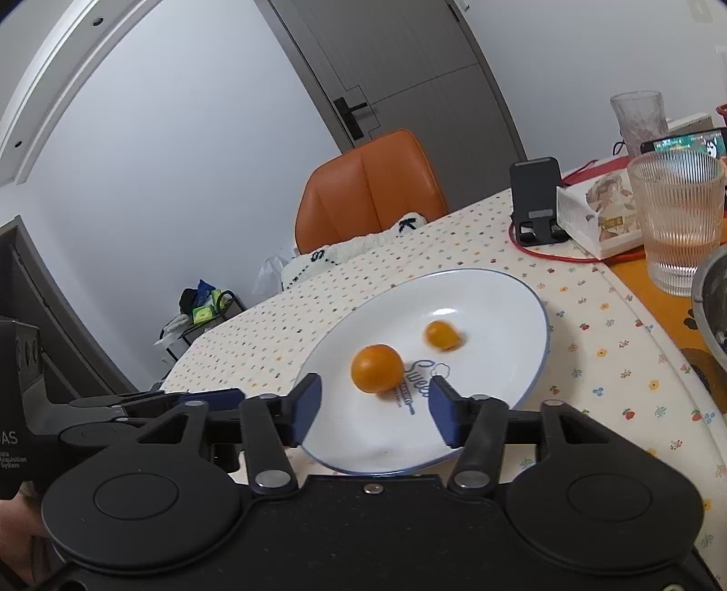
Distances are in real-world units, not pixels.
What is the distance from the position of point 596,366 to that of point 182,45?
2177 millimetres

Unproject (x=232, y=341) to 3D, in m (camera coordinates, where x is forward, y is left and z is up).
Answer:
(0.551, 0.246, -0.070)

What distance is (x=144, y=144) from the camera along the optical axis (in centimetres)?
153.1

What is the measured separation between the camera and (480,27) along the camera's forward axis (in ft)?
3.714

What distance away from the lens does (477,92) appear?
1416mm

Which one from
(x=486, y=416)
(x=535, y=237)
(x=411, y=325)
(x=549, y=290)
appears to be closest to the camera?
(x=486, y=416)

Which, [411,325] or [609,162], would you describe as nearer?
[411,325]

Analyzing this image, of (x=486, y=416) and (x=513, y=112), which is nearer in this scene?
(x=486, y=416)

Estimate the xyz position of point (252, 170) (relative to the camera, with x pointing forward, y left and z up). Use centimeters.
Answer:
(165.2, 65.6, 70.2)

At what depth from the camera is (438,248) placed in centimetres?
44.9

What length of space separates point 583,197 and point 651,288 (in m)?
0.102

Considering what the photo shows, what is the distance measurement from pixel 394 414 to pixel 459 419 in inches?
6.26

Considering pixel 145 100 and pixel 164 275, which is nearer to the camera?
pixel 145 100

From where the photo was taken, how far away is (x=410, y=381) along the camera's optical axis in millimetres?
267

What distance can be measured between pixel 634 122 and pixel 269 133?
1.678 meters

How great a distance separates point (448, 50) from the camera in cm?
131.3

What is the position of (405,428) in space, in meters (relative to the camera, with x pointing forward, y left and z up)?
(0.228, -0.022, -0.091)

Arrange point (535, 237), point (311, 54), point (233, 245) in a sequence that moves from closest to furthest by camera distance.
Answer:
point (535, 237), point (311, 54), point (233, 245)

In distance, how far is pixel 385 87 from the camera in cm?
142.9

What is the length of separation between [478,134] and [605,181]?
152.3 cm

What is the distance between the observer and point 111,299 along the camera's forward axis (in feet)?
6.752

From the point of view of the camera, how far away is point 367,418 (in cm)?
25.4

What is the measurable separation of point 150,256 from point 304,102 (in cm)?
139.7
